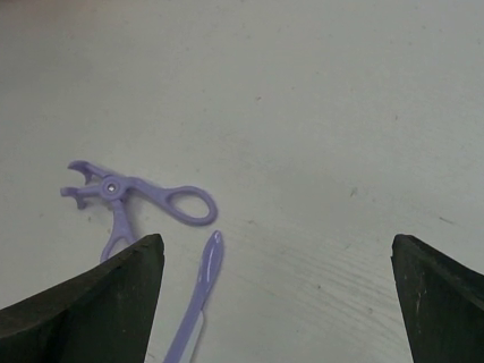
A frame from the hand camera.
**From this vantage point, how far off is the lilac stick at (194, 317)? (Unit: centimeters)**
The lilac stick at (194, 317) sits about 27.6 cm away.

**left/right distance from the fingertips to the lilac stick at (194, 317)
(Unit: centimeters)**
Something like 5.1 cm left.

